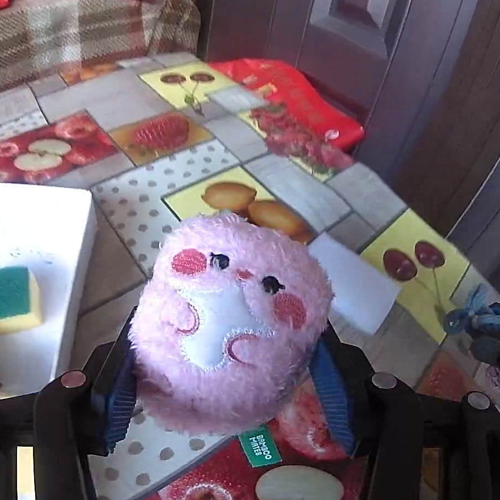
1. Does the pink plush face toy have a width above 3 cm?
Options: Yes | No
Yes
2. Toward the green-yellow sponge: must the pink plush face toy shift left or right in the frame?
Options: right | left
left
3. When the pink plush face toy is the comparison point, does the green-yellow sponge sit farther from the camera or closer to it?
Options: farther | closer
farther
